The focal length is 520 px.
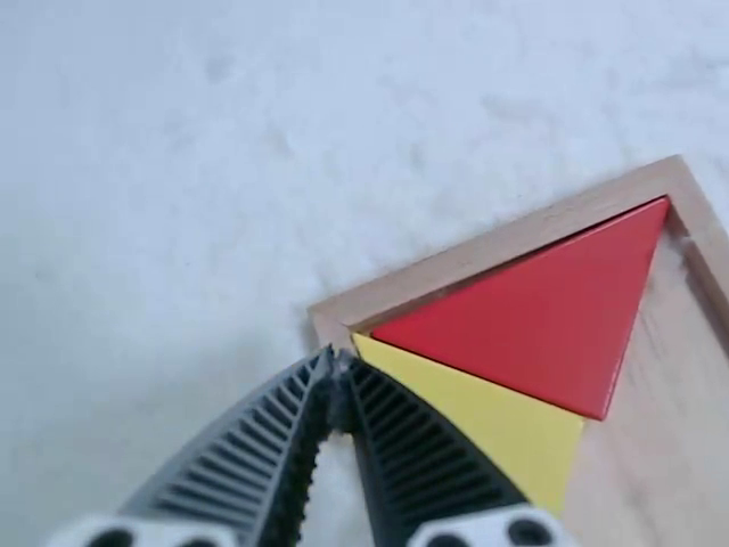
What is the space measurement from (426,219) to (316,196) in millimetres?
33

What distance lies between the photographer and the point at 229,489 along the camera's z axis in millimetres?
90

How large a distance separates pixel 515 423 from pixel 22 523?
0.139 meters

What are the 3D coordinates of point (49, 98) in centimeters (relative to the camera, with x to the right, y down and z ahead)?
(-9.3, -5.2, 15.9)

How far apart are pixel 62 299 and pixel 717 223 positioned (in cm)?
18.7

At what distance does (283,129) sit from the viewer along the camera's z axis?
0.155m

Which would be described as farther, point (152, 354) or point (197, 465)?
point (152, 354)

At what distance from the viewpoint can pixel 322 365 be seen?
0.126 m

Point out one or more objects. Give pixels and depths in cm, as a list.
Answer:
- yellow triangle [501, 427]: 13.4 cm
- red triangle [547, 309]: 13.9 cm
- square wooden tray [456, 266]: 14.4 cm

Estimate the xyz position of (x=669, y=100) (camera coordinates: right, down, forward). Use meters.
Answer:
(0.092, -0.048, 0.151)

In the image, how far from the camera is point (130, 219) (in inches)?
6.04

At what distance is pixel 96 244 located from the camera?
153 millimetres

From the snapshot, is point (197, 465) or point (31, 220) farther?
point (31, 220)

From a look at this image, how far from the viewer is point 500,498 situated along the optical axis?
87 millimetres

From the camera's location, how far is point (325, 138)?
0.154 meters

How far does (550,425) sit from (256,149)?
0.112 meters

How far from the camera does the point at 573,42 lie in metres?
0.154

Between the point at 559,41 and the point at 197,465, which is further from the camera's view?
the point at 559,41
